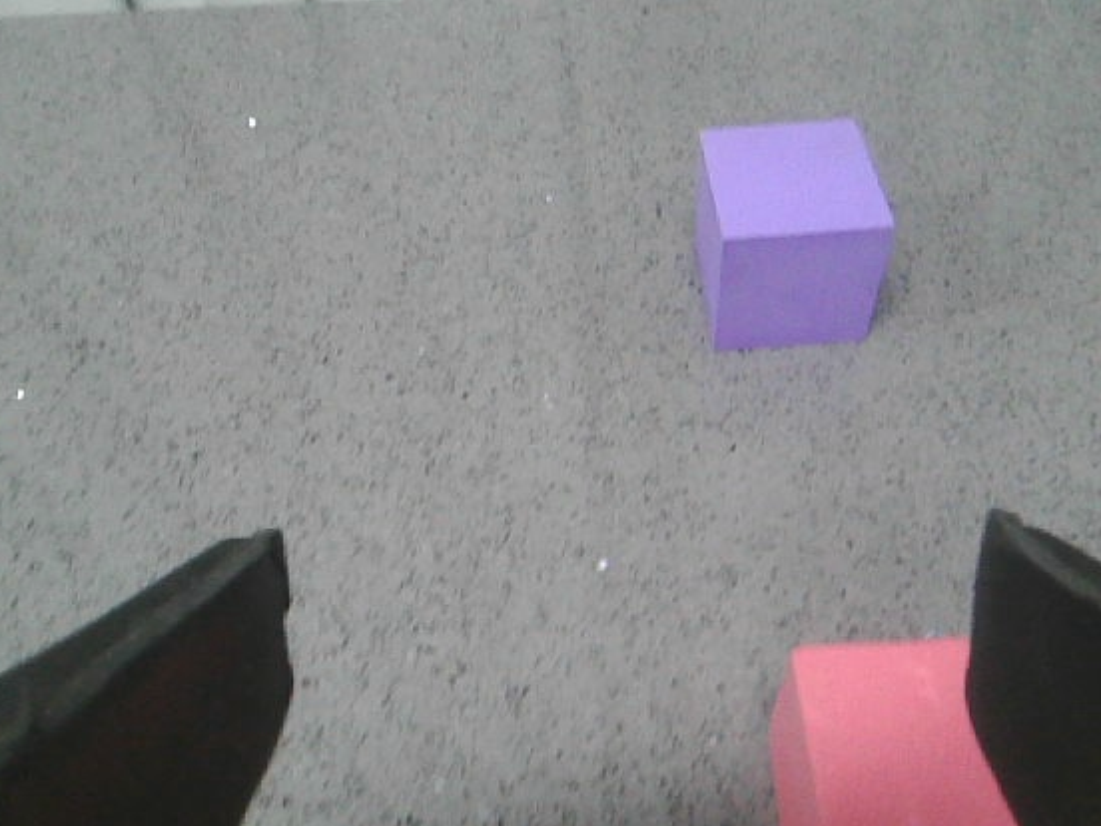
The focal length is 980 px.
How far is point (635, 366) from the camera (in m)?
0.380
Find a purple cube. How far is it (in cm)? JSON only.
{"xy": [794, 224], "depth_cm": 34.1}
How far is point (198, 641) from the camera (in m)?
0.080
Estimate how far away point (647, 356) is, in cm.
38.3
